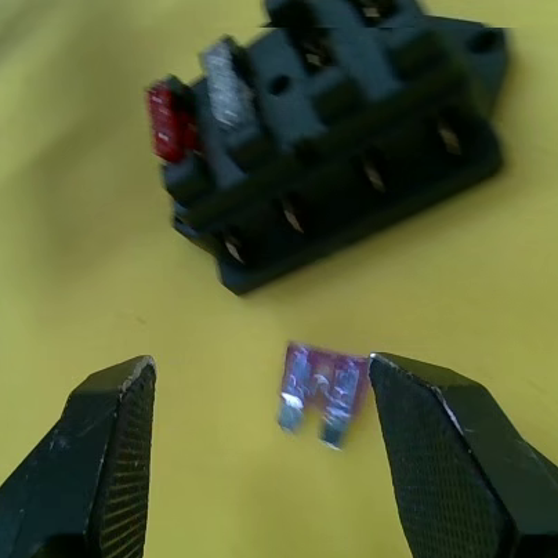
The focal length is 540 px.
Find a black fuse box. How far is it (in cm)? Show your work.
Position in the image: (321, 131)
Endpoints: (166, 188), (504, 30)
Size in pixels = √((504 - 166)² + (188 - 30)²) = 373 px
True size ≈ 7.5 cm
Depth = focal length · true size / size in pixels = 540 · 7.5 / 373 = 10.9 cm
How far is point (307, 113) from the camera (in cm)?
10.3
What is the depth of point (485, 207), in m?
0.109
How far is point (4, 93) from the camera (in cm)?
22.9
